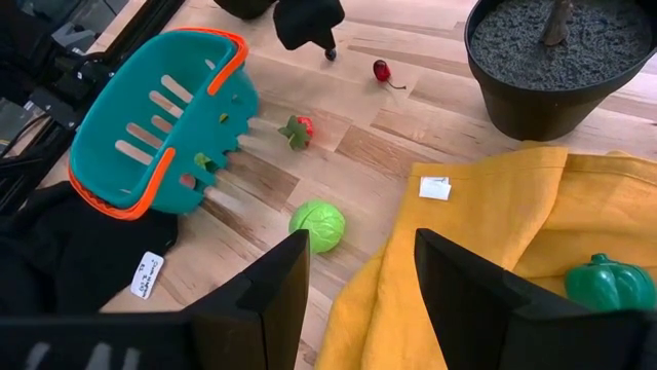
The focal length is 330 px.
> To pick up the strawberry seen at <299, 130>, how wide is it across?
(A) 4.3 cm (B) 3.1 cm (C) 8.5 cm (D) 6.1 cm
(B) 3.1 cm
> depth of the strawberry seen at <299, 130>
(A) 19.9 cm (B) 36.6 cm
(B) 36.6 cm
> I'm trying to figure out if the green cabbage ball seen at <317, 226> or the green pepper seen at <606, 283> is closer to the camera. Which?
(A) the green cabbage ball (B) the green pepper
(B) the green pepper
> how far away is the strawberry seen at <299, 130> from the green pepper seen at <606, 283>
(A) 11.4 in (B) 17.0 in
(A) 11.4 in
